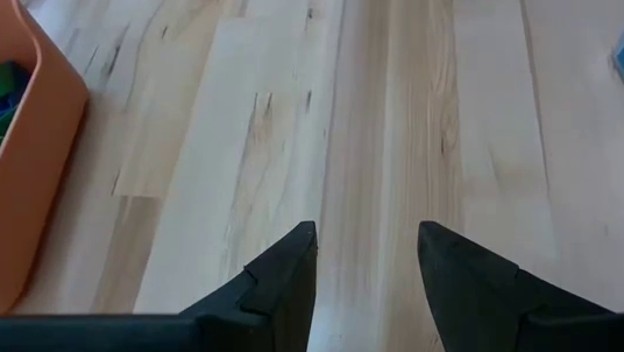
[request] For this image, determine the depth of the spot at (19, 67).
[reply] 10.9 inches
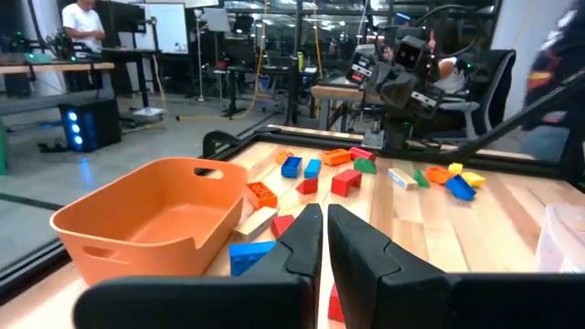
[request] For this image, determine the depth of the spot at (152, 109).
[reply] 135.6 inches
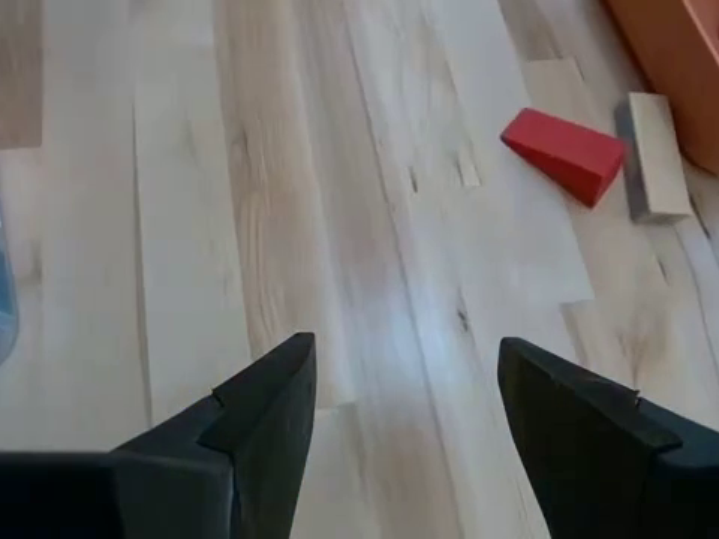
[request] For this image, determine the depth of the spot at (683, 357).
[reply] 9.6 inches
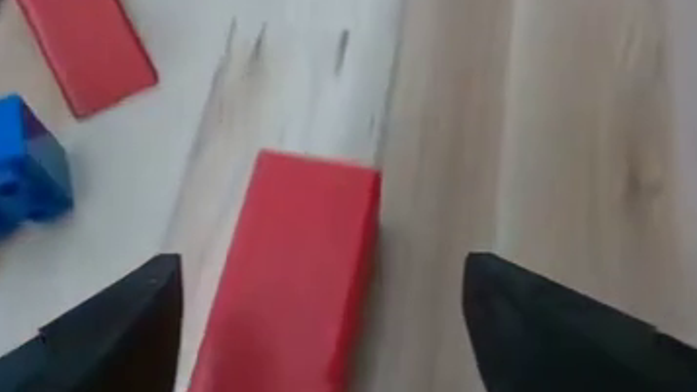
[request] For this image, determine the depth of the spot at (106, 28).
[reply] 7.5 inches
